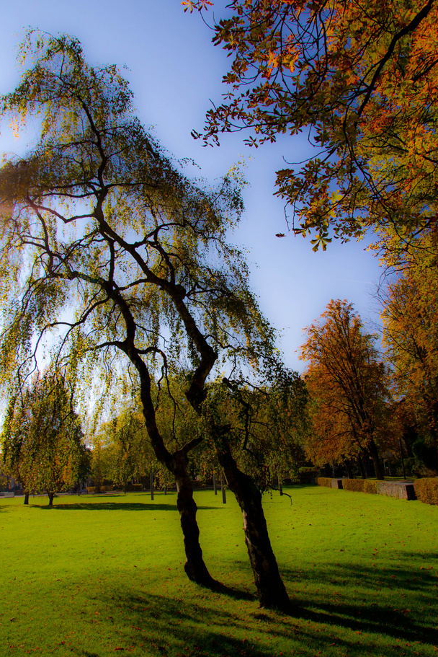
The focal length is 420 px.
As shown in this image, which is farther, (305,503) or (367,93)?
(305,503)

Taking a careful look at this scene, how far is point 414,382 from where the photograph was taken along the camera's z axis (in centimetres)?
2421

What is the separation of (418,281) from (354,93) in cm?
650

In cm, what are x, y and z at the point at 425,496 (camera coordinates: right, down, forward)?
(1047, 850, 2089)

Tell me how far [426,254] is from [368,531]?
37.7 feet

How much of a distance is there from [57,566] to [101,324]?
8.55 m

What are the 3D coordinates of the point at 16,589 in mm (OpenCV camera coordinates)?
(-4999, 6463, 10555)

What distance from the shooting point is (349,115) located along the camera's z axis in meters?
3.89

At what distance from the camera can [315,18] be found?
375 cm

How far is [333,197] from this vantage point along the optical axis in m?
4.08

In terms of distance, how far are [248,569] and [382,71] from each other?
11.7 meters

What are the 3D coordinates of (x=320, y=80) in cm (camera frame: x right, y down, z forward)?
(96, -232, 386)

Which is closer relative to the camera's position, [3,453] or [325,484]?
[3,453]

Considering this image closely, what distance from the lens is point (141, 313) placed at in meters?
10.8

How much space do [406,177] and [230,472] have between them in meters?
6.51

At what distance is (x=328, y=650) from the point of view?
6.09m

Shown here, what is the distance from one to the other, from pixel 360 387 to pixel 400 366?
672 cm

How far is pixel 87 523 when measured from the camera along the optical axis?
2397 cm

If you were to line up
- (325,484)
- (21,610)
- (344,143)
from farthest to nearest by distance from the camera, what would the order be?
(325,484)
(21,610)
(344,143)

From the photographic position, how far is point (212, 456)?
8.38 meters

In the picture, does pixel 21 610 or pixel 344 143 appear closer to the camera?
pixel 344 143

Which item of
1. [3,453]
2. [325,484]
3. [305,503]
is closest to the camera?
[3,453]

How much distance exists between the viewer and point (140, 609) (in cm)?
853
